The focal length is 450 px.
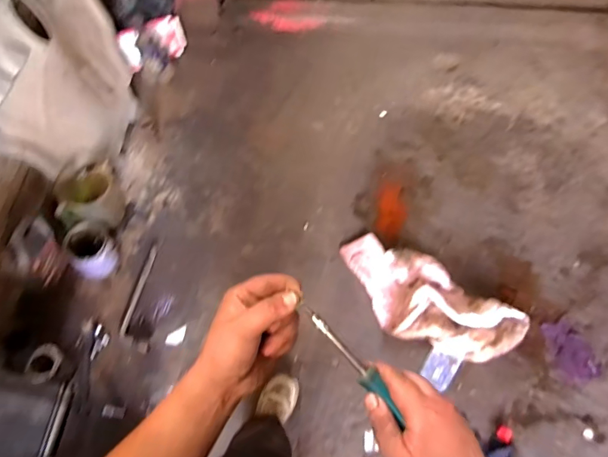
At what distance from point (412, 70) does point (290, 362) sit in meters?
1.49

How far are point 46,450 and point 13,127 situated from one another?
1.03 metres

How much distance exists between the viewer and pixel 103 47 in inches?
78.41

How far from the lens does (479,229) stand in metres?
1.80

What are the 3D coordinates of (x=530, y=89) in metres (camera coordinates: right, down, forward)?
(1.044, -0.641, 2.066)

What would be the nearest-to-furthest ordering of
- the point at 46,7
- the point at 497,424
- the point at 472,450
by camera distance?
the point at 472,450
the point at 497,424
the point at 46,7

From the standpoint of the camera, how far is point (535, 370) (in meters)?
1.52

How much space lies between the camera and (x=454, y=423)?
0.38 meters

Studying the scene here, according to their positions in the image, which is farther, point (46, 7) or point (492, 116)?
point (492, 116)

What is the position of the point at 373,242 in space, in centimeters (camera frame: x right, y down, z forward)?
(26.8, 5.4, 172.0)

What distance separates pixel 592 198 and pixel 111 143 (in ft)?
6.45

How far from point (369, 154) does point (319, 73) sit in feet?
1.75

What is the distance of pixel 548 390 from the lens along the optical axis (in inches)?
59.09

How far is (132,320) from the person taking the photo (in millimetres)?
1609

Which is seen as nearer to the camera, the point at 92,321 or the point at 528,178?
the point at 92,321

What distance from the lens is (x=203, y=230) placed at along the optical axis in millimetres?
1796

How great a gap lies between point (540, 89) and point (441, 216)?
799 millimetres

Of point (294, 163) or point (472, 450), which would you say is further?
point (294, 163)

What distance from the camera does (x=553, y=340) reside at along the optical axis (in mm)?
1574

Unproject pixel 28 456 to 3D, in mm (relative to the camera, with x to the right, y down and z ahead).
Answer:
(-827, 684, 1343)

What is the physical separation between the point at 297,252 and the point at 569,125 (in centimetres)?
129.6

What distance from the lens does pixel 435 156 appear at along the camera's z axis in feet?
6.41

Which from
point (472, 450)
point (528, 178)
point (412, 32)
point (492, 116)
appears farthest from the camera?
point (412, 32)
